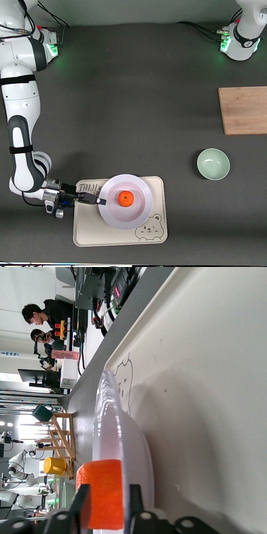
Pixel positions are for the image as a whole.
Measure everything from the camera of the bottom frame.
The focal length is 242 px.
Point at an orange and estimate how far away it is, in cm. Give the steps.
Location: (100, 493)
Edge pixels: (98, 461), (100, 529)
Size in pixels = sqrt((100 - 98)^2 + (529 - 461)^2) = 68 px
Actual size: about 5.8 cm
Depth = focal length * actual size / size in pixels = 242 * 5.8 / 68 = 20.6 cm
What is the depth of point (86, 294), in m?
0.524
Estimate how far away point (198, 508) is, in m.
0.150
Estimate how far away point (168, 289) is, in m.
0.191
